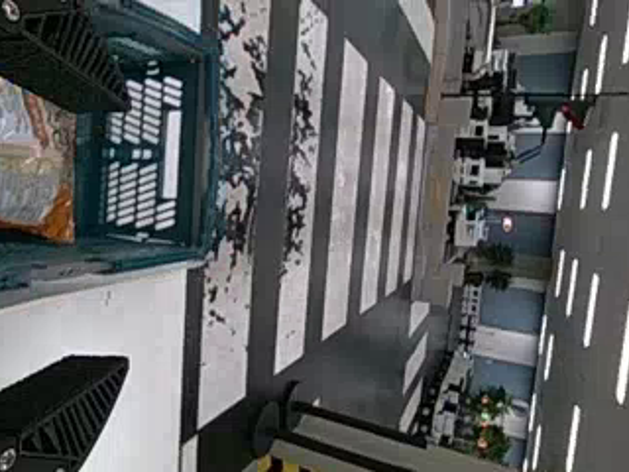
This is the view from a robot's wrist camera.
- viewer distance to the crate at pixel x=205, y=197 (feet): 1.4
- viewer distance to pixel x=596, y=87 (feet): 30.1
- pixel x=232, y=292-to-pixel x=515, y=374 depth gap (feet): 38.8
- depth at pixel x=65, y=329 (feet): 1.5
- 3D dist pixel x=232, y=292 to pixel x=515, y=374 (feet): 46.8
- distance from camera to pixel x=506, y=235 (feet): 46.7
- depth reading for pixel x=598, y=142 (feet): 28.3
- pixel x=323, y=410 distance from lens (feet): 9.2
